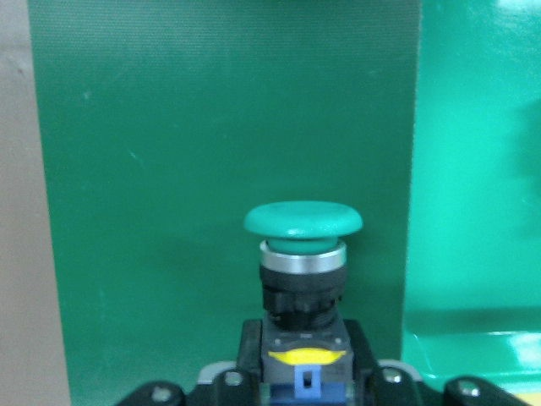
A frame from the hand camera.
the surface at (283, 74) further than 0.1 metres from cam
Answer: Yes
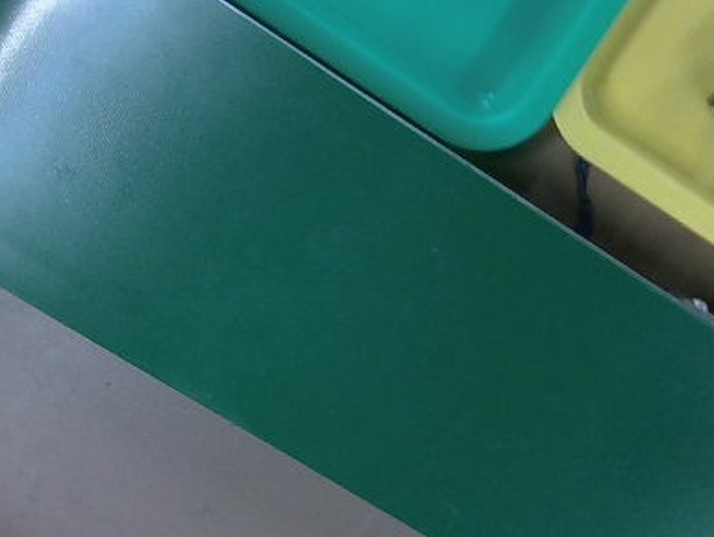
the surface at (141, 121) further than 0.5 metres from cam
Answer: No
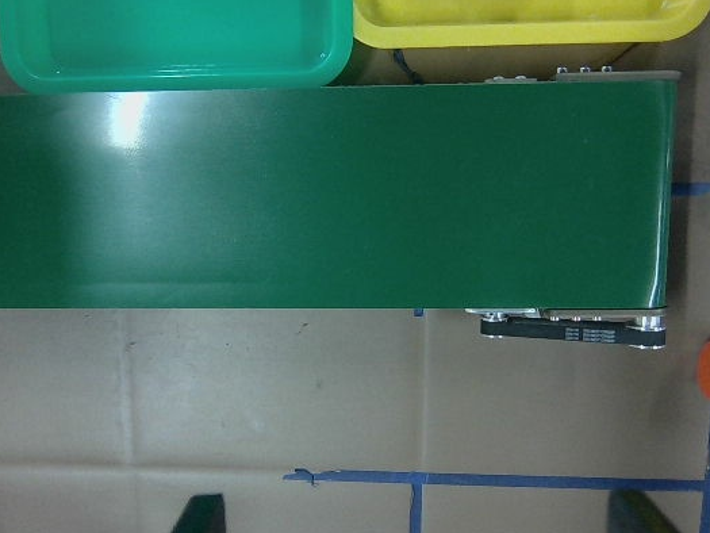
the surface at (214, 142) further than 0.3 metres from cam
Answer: Yes
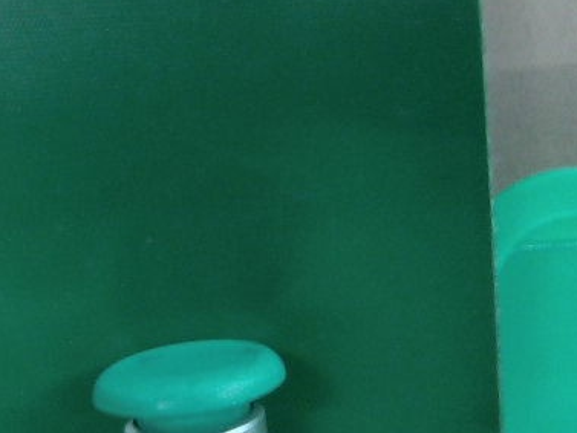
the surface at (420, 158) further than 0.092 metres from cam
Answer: Yes
